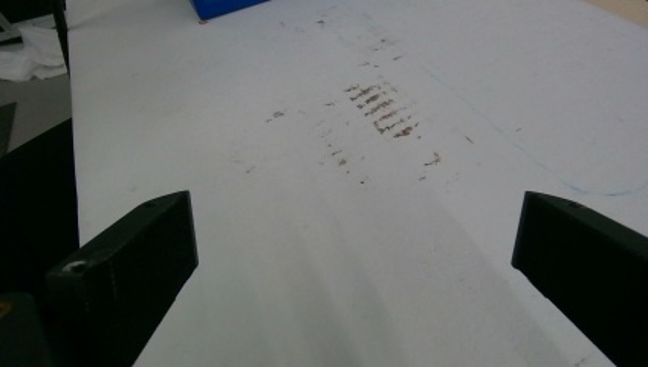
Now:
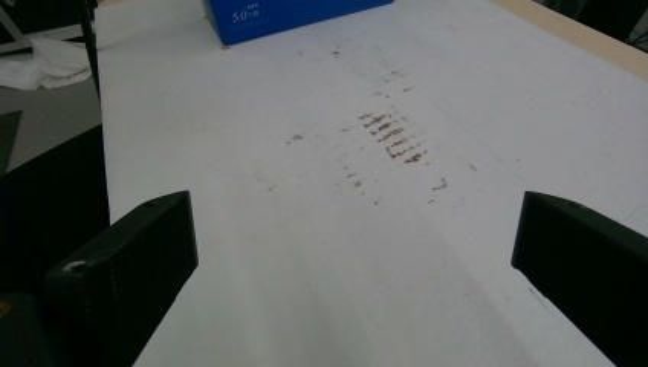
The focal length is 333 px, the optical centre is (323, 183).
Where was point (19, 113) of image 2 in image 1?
[13, 106]
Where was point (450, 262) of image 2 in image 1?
[442, 244]
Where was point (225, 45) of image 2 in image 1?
[203, 19]
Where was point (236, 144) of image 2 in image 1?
[212, 124]
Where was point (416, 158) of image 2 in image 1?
[406, 131]
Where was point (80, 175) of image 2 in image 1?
[59, 164]
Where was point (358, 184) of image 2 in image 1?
[343, 162]
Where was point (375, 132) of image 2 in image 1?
[362, 105]
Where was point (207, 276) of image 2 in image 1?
hidden
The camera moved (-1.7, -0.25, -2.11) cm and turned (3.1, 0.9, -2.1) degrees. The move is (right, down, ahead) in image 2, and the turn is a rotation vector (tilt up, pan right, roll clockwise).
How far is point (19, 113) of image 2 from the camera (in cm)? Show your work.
Same point in image 1: (13, 106)
Lens distortion: small
Corrected for the turn = (13, 106) rotated by (-3.1, -0.9, 2.1) degrees = (10, 112)
Shift in x = 10 - 19 = -9 px, too small to triangulate
Depth ≈ 135.9 cm
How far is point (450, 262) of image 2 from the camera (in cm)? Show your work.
Same point in image 1: (442, 244)
Lens distortion: small
Corrected for the turn = (442, 244) rotated by (-3.1, -0.9, 2.1) degrees = (435, 267)
Shift in x = 435 - 450 = -15 px
Pixels from centre = 435 - 323 = 112 px
Depth = (focal length * move right - pixels from centre * move ahead) / shift = (333 * (-1.7) - 112 * (-2.11)) / (-15) = (-566.1 - (-236.32)) / (-15) = -329.78 / (-15) = 22.0 cm
